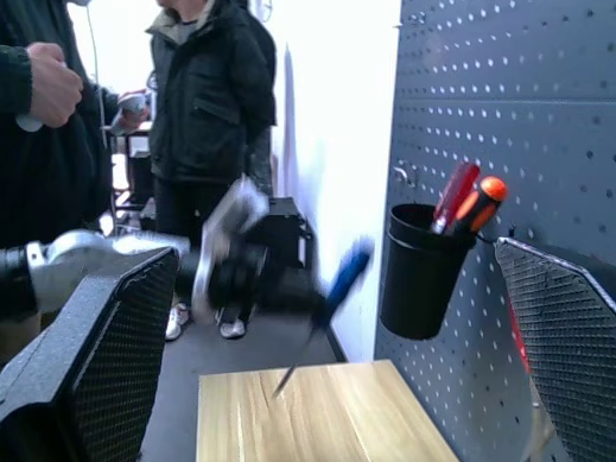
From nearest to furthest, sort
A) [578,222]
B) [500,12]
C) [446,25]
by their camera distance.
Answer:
[578,222], [500,12], [446,25]

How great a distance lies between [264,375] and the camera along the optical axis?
66.9 cm

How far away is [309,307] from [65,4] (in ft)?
2.695

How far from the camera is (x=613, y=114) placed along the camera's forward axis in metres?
0.303

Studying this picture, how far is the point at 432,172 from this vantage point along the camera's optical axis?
566 millimetres

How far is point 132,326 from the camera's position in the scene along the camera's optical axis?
76 mm

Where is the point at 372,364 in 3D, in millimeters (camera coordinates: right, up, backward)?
(96, -199, -706)

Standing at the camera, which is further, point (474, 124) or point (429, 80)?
point (429, 80)

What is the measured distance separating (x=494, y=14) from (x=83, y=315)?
0.457 meters

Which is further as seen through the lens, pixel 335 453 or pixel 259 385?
pixel 259 385

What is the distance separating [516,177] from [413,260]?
114mm

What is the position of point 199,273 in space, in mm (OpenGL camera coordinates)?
(-83, -33, -358)

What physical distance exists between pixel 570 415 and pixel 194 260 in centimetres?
31.4

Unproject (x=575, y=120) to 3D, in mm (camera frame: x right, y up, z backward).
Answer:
(191, 79, -335)

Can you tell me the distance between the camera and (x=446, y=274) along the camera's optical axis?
0.405 m

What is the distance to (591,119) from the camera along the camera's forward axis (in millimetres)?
321

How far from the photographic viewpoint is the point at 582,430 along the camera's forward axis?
0.257 ft

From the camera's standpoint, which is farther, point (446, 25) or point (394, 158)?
point (394, 158)

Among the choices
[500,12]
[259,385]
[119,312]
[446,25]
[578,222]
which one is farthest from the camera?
[259,385]

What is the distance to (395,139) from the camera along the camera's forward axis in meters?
0.675

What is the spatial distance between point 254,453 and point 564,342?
1.653ft

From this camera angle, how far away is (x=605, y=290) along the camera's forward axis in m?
0.072

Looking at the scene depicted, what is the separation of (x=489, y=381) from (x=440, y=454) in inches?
4.72
